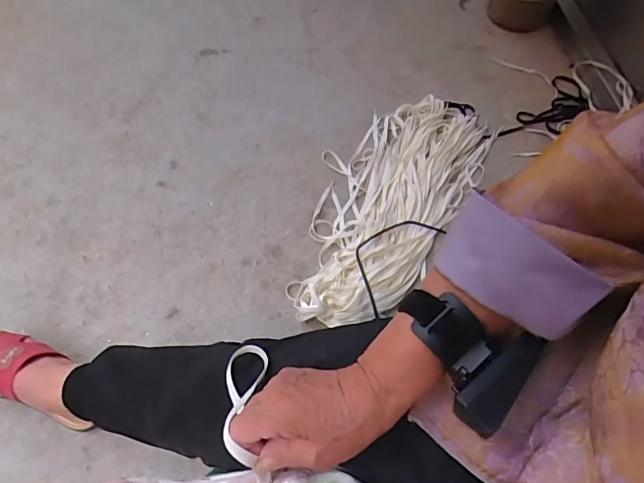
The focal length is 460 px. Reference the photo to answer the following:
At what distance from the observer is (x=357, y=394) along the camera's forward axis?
298mm

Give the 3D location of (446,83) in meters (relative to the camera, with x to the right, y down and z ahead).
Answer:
(0.303, -0.384, 1.107)

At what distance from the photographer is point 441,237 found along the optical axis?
2.763 ft

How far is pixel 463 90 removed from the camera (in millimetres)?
1051

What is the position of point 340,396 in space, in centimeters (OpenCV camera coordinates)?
(1.2, 10.2, 29.8)

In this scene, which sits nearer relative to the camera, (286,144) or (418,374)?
(418,374)

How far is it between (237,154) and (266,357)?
24.72 inches

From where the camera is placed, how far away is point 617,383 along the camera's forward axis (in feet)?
0.752

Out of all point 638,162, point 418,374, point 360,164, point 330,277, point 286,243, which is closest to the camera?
point 638,162

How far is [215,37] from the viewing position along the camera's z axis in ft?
3.502

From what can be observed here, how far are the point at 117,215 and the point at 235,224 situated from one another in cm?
21.4

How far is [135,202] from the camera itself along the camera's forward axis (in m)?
0.847

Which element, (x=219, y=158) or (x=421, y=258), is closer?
(x=421, y=258)

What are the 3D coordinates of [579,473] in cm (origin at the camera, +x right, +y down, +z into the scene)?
(14.0, 12.6, 24.8)

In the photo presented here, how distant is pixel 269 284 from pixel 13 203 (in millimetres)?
512

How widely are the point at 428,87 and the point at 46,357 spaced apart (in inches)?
36.98

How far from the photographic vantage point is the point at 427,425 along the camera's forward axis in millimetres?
333

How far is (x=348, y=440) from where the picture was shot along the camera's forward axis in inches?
11.47

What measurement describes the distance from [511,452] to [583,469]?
64 millimetres

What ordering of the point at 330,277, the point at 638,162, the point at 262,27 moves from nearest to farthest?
the point at 638,162 < the point at 330,277 < the point at 262,27

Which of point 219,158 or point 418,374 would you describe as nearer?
point 418,374

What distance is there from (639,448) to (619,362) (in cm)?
4.6

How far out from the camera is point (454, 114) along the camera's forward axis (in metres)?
1.018
